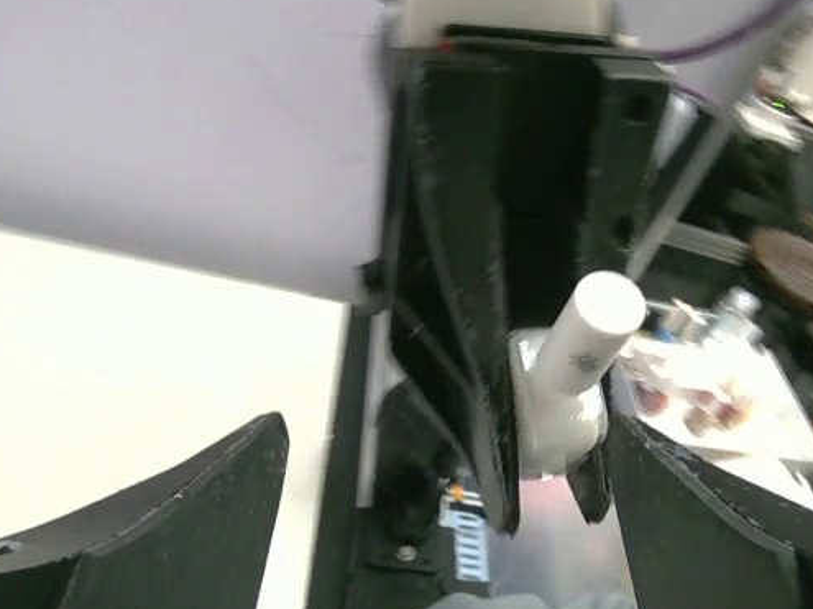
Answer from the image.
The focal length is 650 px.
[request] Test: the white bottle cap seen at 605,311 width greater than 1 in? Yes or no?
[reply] no
